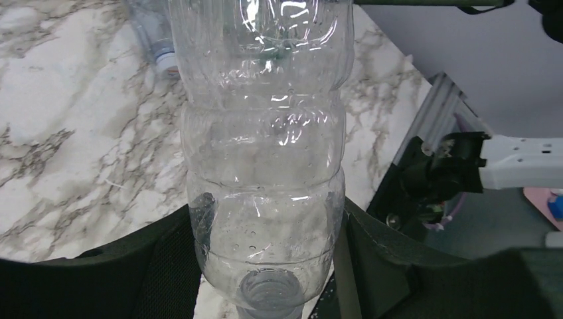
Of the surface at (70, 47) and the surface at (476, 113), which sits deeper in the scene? The surface at (476, 113).
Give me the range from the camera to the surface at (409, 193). 498 mm.
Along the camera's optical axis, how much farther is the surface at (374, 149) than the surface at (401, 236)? 431 mm.
